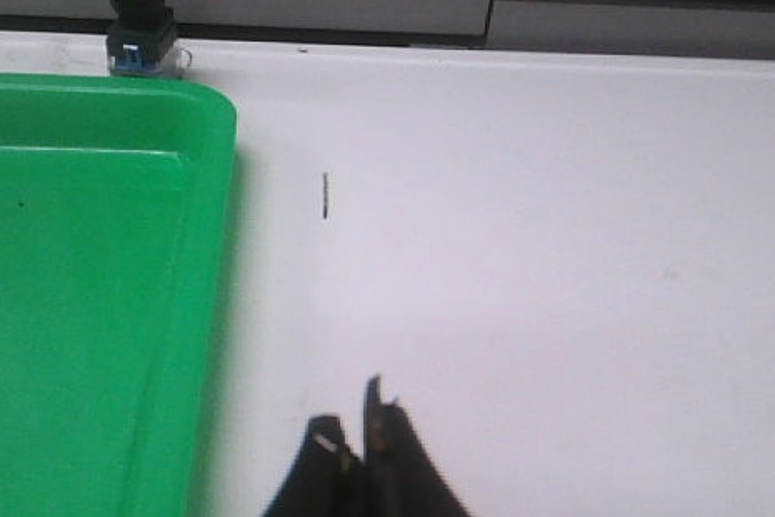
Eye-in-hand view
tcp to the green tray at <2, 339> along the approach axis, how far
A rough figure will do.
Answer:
17 centimeters
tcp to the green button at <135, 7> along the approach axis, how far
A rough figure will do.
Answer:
33 centimeters
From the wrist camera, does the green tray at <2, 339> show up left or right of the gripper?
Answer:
Left
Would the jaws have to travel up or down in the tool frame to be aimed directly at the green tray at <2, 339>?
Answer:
Down
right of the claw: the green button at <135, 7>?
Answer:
No
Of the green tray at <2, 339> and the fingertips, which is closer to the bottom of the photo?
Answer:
The fingertips
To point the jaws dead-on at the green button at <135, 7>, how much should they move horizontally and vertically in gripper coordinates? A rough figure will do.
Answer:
Left by 11 centimeters, then up by 4 centimeters
